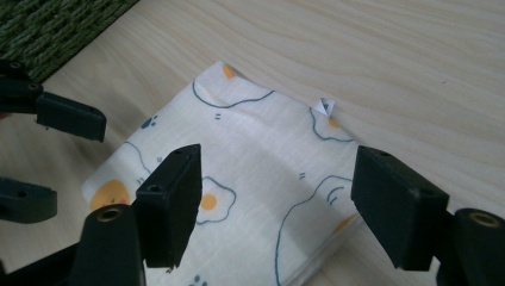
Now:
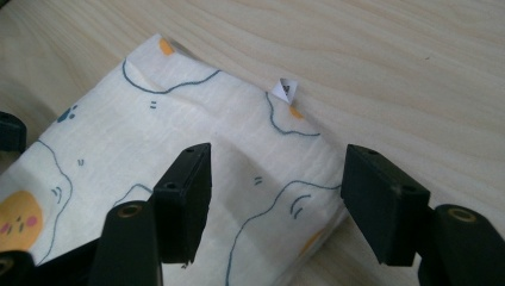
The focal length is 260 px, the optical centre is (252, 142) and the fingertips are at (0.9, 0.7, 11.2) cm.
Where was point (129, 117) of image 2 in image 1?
[198, 125]
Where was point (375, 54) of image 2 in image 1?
[399, 78]
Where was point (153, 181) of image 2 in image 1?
[218, 175]
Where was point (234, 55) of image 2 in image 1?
[279, 78]
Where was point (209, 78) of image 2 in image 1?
[265, 96]
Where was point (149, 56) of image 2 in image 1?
[215, 79]
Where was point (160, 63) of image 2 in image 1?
[224, 84]
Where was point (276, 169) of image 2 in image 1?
[316, 167]
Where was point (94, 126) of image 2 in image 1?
[171, 132]
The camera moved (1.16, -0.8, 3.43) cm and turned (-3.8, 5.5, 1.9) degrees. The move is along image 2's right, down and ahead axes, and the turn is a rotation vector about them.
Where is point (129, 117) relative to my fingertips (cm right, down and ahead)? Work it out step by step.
Same point in image 1: (198, 125)
Lens distortion: small
Corrected for the turn = (198, 125) rotated by (3.8, -5.5, -1.9) degrees = (170, 109)
Parallax in x = 170 − 129 = 41 px
Pixels from centre = 170 − 252 = -82 px
Depth = (focal length × move right − pixels from centre × move ahead) ÷ parallax = (260 × 1.16 − (-82) × 3.43) ÷ 41 = (301.6 − (-281.26)) ÷ 41 = 582.86 ÷ 41 = 14.2 cm
Right of the camera = (x − centre x) × depth ÷ focal length = (129 − 252) × 14.2 ÷ 260 = -6.7 cm
Down from the camera = (y − centre y) × depth ÷ focal length = (117 − 142) × 14.2 ÷ 260 = -1.4 cm
From the fingertips = (right, down, depth) − fingertips = (-6.7, -1.4, 14.2) − (0.9, 0.7, 11.2) = (-7.6, -2.1, 3.0) cm
Between the fingers? no
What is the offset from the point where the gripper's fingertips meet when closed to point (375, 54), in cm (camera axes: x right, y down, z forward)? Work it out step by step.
Same point in image 1: (399, 78)
Lens distortion: small
Corrected for the turn = (399, 78) rotated by (3.8, -5.5, -1.9) degrees = (368, 59)
Parallax in x = 368 − 375 = -7 px, too small to triangulate
Depth ≈ 14.1 cm
Right of the camera ≈ 6.8 cm
Down from the camera ≈ -4.9 cm
From the fingertips = (right, down, depth) − fingertips = (6.8, -4.9, 14.1) − (0.9, 0.7, 11.2) = (5.9, -5.6, 2.9) cm
Between the fingers? no
